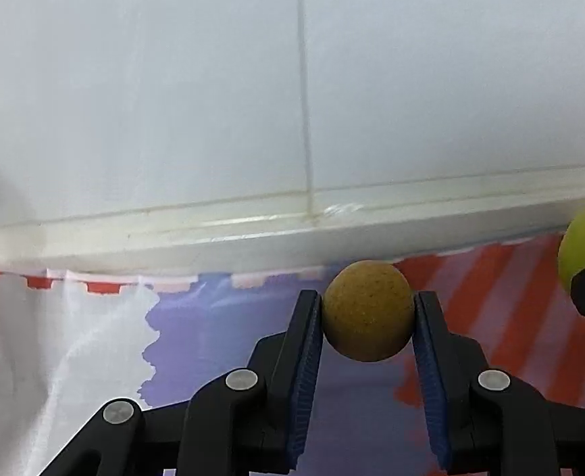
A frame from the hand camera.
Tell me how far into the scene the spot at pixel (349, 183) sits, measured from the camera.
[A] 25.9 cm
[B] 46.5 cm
[A]
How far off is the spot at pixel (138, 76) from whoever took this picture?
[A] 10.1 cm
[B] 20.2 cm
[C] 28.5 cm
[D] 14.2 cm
[B]
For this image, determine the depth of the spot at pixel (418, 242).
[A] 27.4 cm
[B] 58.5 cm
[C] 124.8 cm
[A]
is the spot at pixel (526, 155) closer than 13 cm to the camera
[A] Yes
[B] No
[B]
